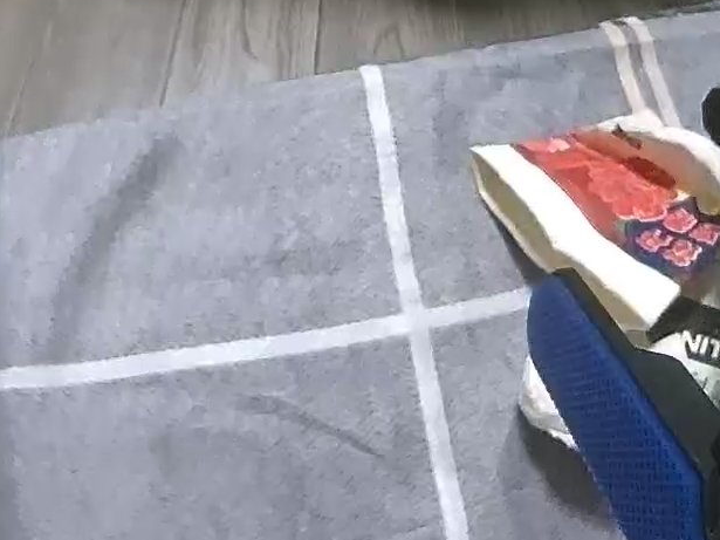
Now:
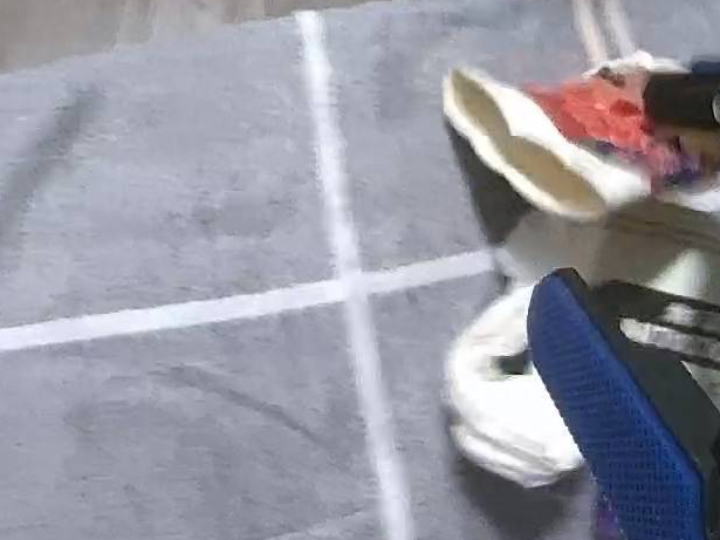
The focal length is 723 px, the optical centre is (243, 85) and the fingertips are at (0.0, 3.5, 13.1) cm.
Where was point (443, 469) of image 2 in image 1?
[499, 484]
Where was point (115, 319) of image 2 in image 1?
[194, 353]
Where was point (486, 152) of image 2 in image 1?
[537, 196]
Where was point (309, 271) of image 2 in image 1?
[375, 307]
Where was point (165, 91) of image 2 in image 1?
[238, 141]
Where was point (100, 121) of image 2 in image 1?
[178, 169]
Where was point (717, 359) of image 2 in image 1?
out of view
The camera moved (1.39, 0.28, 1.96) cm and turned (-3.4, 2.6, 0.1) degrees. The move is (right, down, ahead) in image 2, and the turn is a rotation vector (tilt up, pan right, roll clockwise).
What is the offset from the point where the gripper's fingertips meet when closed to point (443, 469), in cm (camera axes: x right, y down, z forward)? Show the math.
Match in image 1: (499, 484)
Lens distortion: too large to triangulate
Depth ≈ 19.1 cm
Right of the camera ≈ 6.0 cm
Down from the camera ≈ 11.6 cm
From the fingertips = (right, down, depth) - fingertips = (6.0, 11.6, 19.1) - (0.0, 3.5, 13.1) = (6.0, 8.1, 6.0) cm
Between the fingers? no
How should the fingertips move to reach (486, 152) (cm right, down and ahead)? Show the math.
Match in image 1: (537, 196)
Lens distortion: too large to triangulate
Depth ≈ 22.2 cm
Right of the camera ≈ 7.8 cm
Down from the camera ≈ 2.1 cm
From the fingertips = (right, down, depth) - fingertips = (7.8, 2.1, 22.2) - (0.0, 3.5, 13.1) = (7.8, -1.4, 9.1) cm
Between the fingers? no
